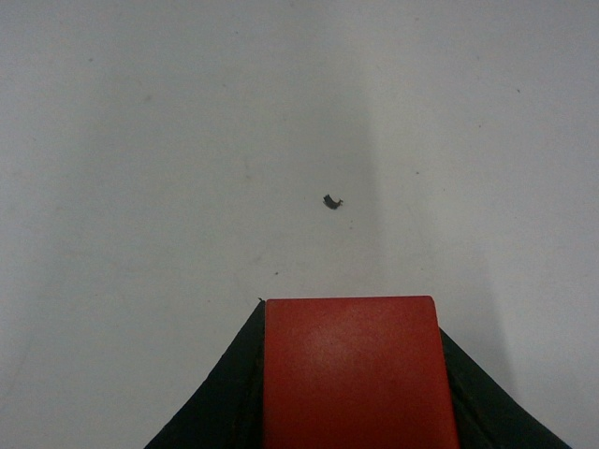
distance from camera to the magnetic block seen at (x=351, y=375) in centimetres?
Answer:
Close to 7.1 centimeters.
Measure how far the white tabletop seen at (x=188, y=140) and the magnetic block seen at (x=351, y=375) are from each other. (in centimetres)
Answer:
My estimate is 13.1 centimeters.
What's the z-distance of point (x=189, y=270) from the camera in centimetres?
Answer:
Maybe 14.8 centimeters.
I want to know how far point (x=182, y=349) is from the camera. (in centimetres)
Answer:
Around 12.9 centimeters.
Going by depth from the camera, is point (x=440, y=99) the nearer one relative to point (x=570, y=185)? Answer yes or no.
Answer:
No.
